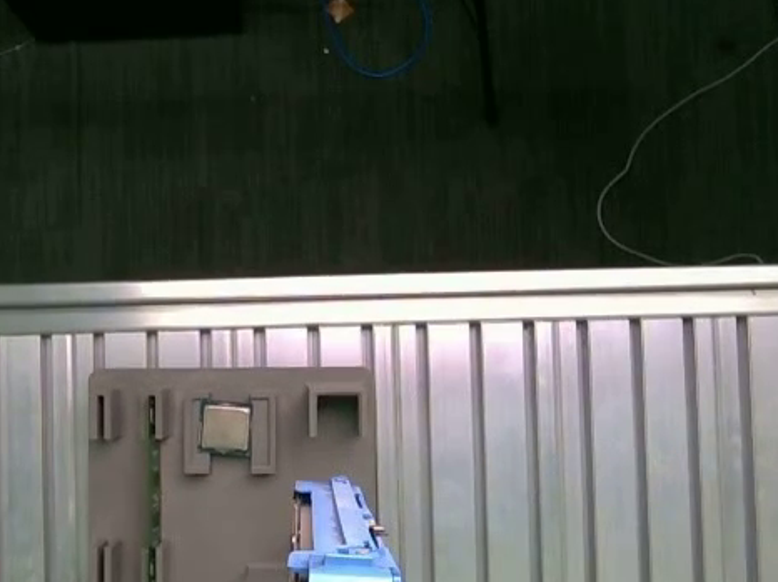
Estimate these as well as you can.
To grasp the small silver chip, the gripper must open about 34mm.
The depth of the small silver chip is 464mm.
